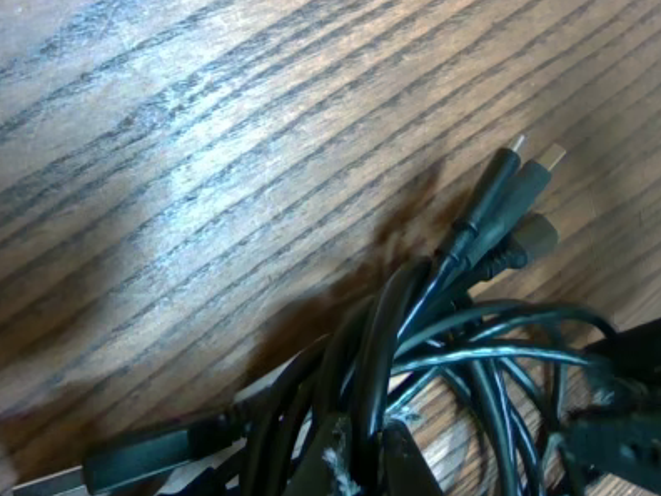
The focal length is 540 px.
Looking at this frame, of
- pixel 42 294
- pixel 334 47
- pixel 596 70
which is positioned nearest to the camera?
pixel 42 294

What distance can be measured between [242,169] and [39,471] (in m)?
0.08

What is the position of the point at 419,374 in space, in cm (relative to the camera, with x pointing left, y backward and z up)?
(-2.4, -14.1, -3.3)

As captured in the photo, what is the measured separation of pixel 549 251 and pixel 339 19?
0.09 meters

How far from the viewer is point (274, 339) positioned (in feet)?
0.45

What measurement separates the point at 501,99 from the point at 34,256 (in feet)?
0.42

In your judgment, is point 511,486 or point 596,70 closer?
point 511,486

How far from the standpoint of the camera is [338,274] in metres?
0.14

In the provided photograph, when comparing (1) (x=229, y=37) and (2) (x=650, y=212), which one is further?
(2) (x=650, y=212)

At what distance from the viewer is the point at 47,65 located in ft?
0.37

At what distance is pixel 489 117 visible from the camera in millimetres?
159

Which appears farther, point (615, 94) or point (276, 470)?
point (615, 94)

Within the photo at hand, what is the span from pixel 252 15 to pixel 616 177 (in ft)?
0.44

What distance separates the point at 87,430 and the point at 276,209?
64 mm

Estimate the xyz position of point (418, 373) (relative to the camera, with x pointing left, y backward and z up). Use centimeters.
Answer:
(-2.3, -14.1, -3.3)

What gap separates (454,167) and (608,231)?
0.07 metres

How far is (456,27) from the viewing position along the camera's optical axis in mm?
152

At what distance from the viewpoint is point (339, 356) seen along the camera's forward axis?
0.385 feet

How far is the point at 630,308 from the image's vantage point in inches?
7.55

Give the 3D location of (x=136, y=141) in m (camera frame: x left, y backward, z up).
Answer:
(0.042, -0.121, 0.023)

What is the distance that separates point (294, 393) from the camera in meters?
0.13

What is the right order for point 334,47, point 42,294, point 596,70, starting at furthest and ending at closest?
point 596,70, point 334,47, point 42,294

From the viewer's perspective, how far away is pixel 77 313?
0.12 metres
